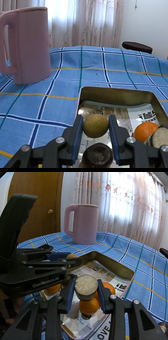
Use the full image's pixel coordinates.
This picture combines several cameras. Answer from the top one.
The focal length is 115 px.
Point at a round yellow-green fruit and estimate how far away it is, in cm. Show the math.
Location: (96, 125)
Opposite edges: (95, 113), (95, 138)
Apparent size = 138 - 113 = 25 px
Real size ≈ 2.5 cm
Distance = focal length · real size / apparent size = 115 · 2.5 / 25 = 11.5 cm
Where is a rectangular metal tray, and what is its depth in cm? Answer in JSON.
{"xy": [155, 101], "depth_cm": 20.5}
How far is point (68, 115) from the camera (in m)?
0.205
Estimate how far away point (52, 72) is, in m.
0.357
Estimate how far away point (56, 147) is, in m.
0.068
